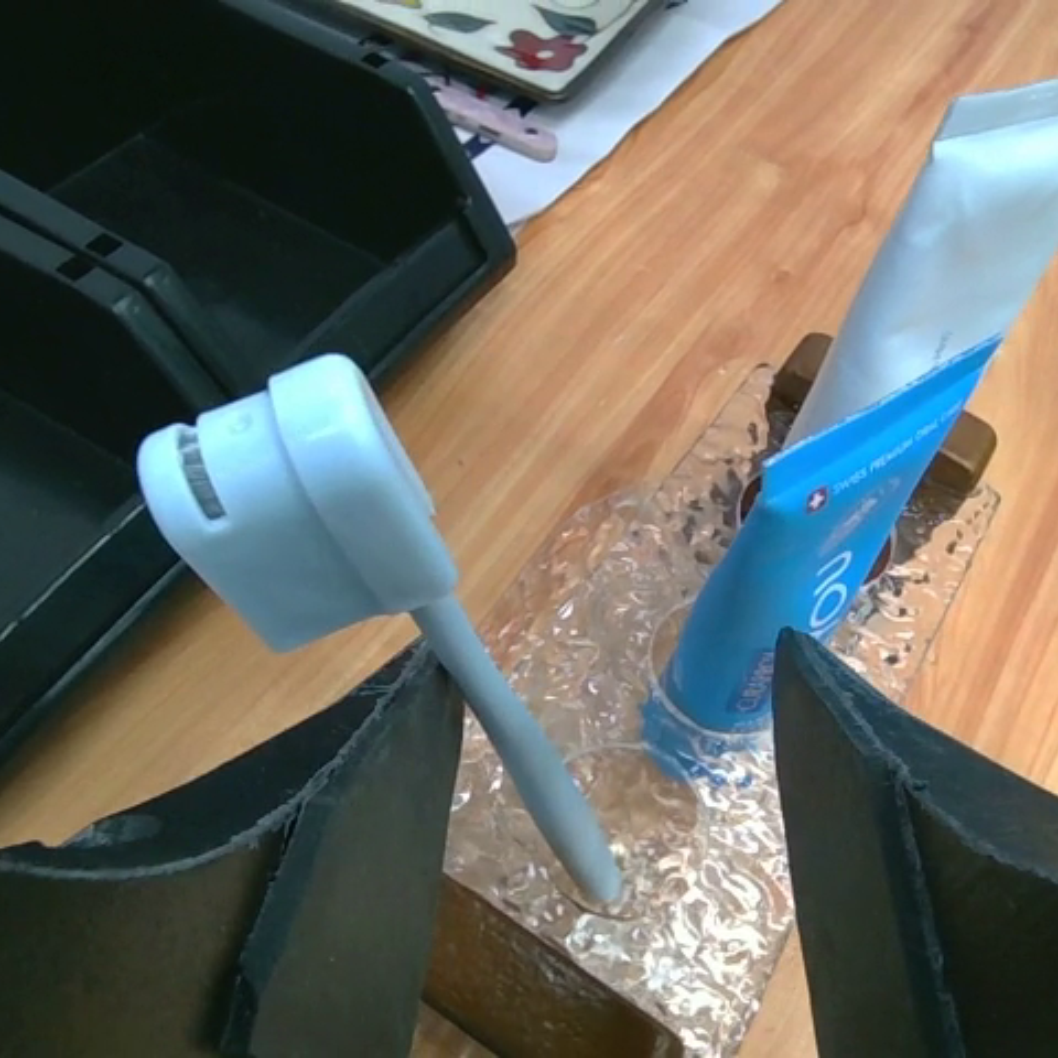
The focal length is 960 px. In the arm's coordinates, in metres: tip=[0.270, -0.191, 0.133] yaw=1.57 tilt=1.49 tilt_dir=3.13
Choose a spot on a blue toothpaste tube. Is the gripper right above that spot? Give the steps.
Blue toothpaste tube: pixel (1026, 142)
Going straight down, the gripper lands at: (587, 780)
Offset right in the image ≈ 0.056 m
Offset up in the image ≈ 0.062 m
Image right, in the arm's axes = (cos(yaw), sin(yaw)) = (cos(1.57), sin(1.57)) = (0.001, 1.000)
Image up, in the arm's axes = (-sin(yaw), cos(yaw)) = (-1.000, 0.001)
Move = offset right · image right + offset up · image up = 0.056 · (0.001, 1.000) + 0.062 · (-1.000, 0.001) = (-0.062, 0.056) m
Target = tip + move = (0.270, -0.191) + (-0.062, 0.056) = (0.208, -0.135) m
Length of the move = √((-0.062)² + 0.056²) = 0.084 m
Lined up (within 0.02 m)? 0.084 ≥ 0.02, so no
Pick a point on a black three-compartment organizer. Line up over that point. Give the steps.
Black three-compartment organizer: pixel (47, 210)
Going straight down, the gripper lands at: (587, 780)
Offset right in the image ≈ -0.145 m
Offset up in the image ≈ 0.137 m
Image right, in the arm's axes = (cos(yaw), sin(yaw)) = (cos(1.57), sin(1.57)) = (0.001, 1.000)
Image up, in the arm's axes = (-sin(yaw), cos(yaw)) = (-1.000, 0.001)
Move = offset right · image right + offset up · image up = -0.145 · (0.001, 1.000) + 0.137 · (-1.000, 0.001) = (-0.137, -0.145) m
Target = tip + move = (0.270, -0.191) + (-0.137, -0.145) = (0.133, -0.336) m
Length of the move = √((-0.137)² + (-0.145)²) = 0.199 m
Lined up already (within 0.02 m)? 0.199 ≥ 0.02, so no
